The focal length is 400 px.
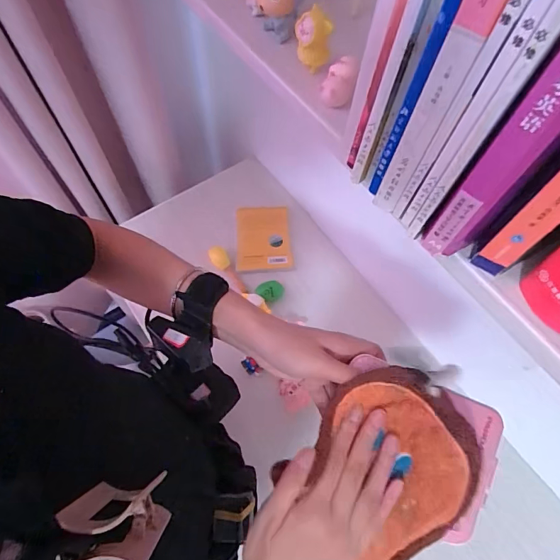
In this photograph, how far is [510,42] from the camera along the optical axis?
144 mm

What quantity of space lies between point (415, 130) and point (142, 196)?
835mm

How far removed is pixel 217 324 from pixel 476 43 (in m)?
0.296

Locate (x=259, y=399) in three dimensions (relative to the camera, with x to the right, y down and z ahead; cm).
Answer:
(-3.6, 21.3, 71.1)

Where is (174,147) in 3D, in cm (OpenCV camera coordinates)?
(-22.9, -28.8, 86.6)

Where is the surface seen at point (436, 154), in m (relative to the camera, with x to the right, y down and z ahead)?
(0.078, -0.063, 0.199)

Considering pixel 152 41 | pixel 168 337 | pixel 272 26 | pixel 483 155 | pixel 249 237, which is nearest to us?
pixel 483 155

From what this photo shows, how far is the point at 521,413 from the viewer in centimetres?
60.0

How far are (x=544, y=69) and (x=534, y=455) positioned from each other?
2.156ft

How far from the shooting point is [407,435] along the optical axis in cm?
33.0

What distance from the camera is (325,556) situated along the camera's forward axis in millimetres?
297

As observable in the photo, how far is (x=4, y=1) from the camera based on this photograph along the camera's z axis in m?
0.534

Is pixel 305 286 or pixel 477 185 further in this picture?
pixel 305 286

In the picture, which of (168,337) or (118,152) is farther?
(118,152)

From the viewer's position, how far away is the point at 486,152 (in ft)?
0.572

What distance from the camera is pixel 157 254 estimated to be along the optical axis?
1.323 feet

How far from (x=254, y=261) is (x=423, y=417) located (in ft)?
1.659

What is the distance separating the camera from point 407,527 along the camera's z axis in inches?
12.36

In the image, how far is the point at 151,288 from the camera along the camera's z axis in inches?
16.19

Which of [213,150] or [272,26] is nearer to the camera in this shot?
[272,26]

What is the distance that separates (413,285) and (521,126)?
52.1 centimetres

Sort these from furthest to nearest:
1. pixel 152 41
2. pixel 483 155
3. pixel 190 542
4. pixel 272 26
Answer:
pixel 152 41
pixel 190 542
pixel 272 26
pixel 483 155

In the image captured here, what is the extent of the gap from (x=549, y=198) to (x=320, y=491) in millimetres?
251
